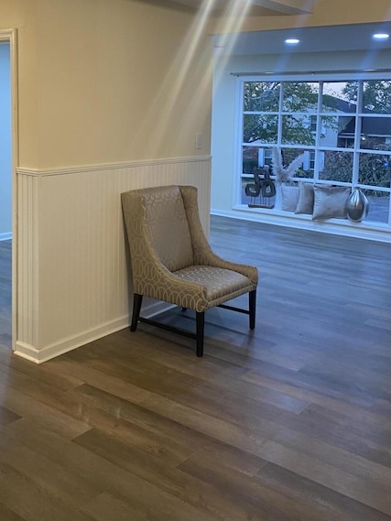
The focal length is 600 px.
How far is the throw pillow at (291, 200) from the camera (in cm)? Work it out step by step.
Endpoints: (290, 185), (290, 212)
Real size ≈ 35.8 cm
Size in the image = 212 - 185 = 27 px
Depth = focal length × real size / size in the image = 600 × 35.8 / 27 = 795.6 cm
